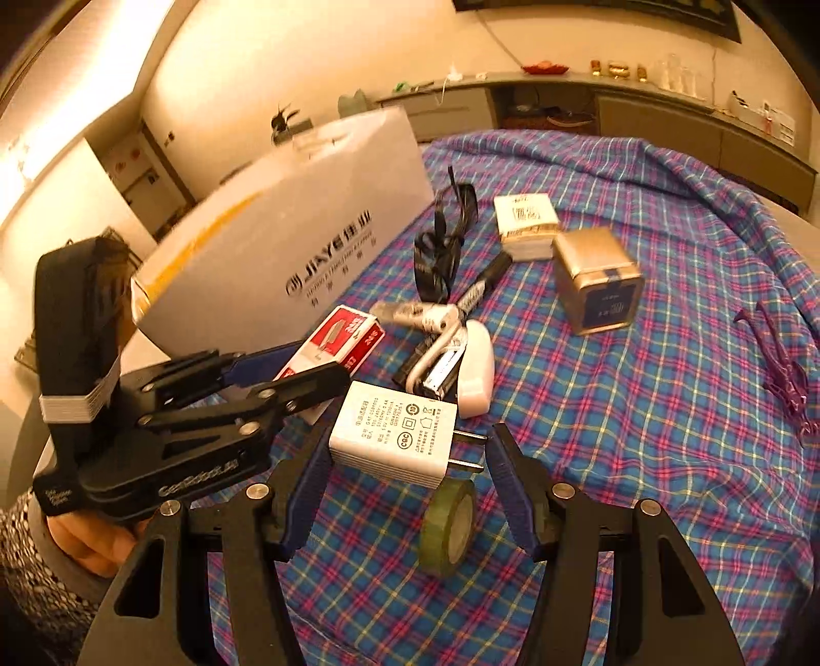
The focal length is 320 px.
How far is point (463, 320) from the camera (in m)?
0.200
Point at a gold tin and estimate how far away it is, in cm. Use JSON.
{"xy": [597, 279], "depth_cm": 15.0}
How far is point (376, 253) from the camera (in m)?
0.297
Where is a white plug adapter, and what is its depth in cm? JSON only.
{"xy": [394, 440], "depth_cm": 10.3}
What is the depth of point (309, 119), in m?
1.758
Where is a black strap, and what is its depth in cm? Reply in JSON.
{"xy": [443, 246], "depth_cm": 23.1}
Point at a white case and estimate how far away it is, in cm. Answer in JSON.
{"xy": [473, 369], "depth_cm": 16.9}
